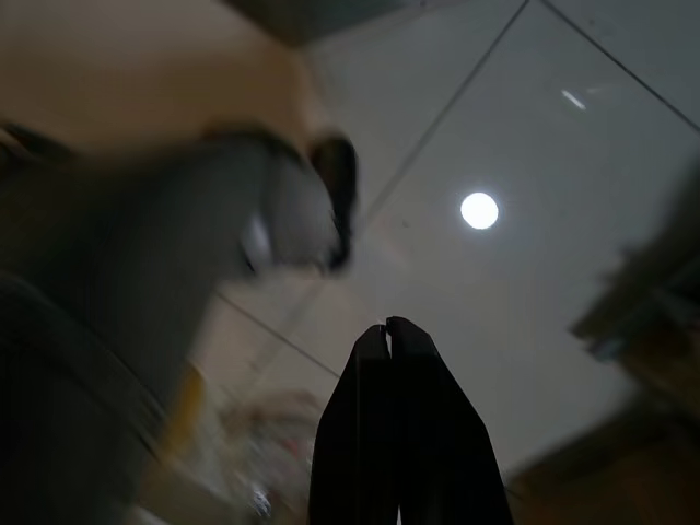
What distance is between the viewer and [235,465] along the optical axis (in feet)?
2.735

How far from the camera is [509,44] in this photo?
22.45 inches

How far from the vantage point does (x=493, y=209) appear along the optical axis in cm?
62.8

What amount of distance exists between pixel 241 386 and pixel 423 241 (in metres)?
0.423

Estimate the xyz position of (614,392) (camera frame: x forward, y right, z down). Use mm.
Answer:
(783, 474, 242)

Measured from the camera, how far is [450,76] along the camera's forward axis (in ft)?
1.936

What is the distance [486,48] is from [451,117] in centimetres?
9.6

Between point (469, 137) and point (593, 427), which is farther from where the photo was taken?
point (593, 427)

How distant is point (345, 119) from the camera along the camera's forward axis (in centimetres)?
62.4

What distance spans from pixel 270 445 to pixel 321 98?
58.7cm

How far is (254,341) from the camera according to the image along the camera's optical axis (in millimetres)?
761

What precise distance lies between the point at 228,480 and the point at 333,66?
0.767m

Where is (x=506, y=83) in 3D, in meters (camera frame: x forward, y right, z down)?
(0.583, 0.209, -0.232)

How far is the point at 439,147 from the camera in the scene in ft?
2.028

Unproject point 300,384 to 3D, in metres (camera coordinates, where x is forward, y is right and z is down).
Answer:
(0.771, -0.087, 0.223)

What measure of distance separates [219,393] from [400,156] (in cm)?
53.1

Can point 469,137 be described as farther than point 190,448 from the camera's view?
No

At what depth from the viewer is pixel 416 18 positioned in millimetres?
576

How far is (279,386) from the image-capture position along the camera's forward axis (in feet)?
2.555

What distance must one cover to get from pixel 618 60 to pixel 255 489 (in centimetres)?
89.7
